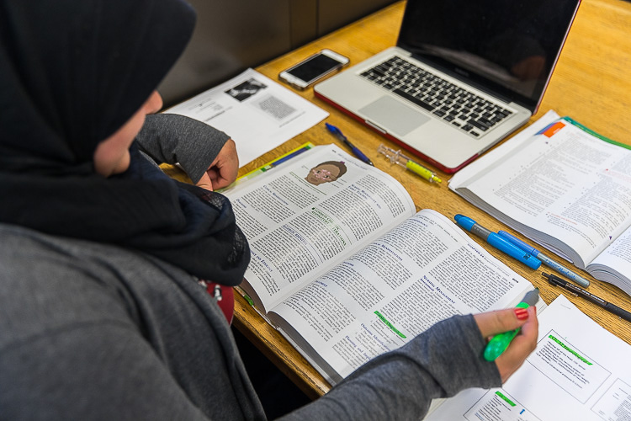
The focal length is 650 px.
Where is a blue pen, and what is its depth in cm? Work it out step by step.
Location: (544, 258)
Edge pixels: (498, 231), (588, 285)
Size in pixels = √((588 - 498)² + (285 - 231)²) = 105 px
Physical size ≈ 13.3 cm
Distance from the camera = focal length · physical size / size in pixels = 650 · 13.3 / 105 = 82.3 cm
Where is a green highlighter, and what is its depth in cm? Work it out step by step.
Location: (508, 336)
Edge pixels: (487, 360), (538, 288)
Size in pixels = √((538 - 487)² + (360 - 288)²) = 88 px
Physical size ≈ 9.3 cm
Distance from the camera = focal length · physical size / size in pixels = 650 · 9.3 / 88 = 68.7 cm
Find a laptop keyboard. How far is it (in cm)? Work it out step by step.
Location: (437, 95)
Edge pixels: (371, 68), (497, 122)
Size in pixels = √((497 - 371)² + (122 - 68)²) = 137 px
Physical size ≈ 22.1 cm
Distance from the camera = focal length · physical size / size in pixels = 650 · 22.1 / 137 = 104.9 cm
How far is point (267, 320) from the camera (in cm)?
77.7
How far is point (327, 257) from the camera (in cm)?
83.0
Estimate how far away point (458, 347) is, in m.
0.69
